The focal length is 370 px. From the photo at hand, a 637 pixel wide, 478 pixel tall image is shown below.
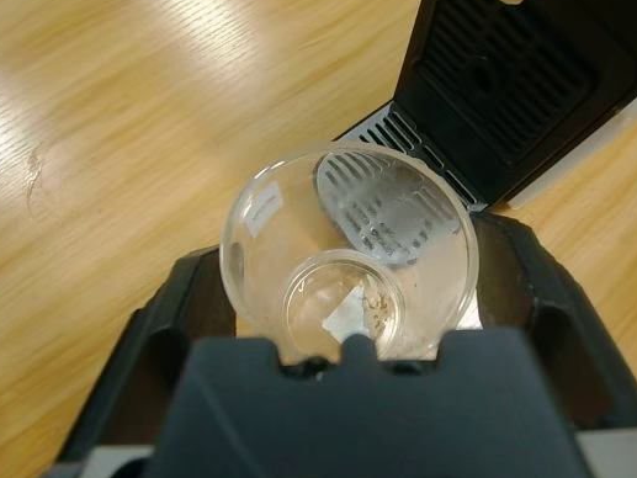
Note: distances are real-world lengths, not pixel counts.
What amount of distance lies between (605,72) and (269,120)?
0.177m

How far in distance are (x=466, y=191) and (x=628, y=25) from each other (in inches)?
4.23

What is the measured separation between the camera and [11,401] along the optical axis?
7.33 inches

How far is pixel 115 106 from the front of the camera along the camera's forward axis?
0.784ft

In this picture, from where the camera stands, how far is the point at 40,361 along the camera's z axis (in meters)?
0.192

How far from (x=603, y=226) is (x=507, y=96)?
0.138 metres

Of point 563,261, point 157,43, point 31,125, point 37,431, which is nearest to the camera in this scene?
point 37,431

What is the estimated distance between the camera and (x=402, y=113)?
0.688ft

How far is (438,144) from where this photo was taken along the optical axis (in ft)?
0.667

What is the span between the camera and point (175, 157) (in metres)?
0.230

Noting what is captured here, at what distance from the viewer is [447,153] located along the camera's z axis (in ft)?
0.658

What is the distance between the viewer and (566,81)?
0.403 ft

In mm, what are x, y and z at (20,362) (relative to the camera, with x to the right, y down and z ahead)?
(-152, 63, 192)

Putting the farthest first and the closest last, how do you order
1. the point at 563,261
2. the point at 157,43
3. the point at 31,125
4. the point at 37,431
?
the point at 157,43 > the point at 31,125 > the point at 563,261 > the point at 37,431

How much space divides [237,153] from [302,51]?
87 millimetres

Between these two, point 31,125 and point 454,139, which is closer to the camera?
point 454,139

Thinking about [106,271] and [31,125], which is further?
[31,125]

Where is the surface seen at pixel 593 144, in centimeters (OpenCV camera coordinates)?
(11.2, -3.8, 14.3)

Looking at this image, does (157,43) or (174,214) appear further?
(157,43)

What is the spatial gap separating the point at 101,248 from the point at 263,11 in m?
0.189

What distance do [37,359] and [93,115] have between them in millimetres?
143

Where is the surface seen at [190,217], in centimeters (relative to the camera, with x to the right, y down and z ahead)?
(-7.3, -1.2, 21.8)

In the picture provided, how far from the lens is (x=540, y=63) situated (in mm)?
126
